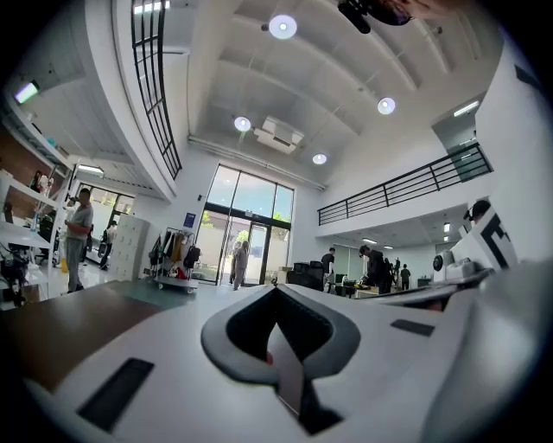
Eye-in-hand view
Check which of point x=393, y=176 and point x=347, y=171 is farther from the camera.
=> Point x=347, y=171.
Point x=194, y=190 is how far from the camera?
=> 3.93 m.
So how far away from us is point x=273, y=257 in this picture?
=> 5.03 m.
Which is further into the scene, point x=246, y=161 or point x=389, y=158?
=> Point x=246, y=161.
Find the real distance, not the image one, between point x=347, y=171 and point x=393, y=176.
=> 1.93 m.
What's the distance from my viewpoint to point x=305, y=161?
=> 5.85 m.
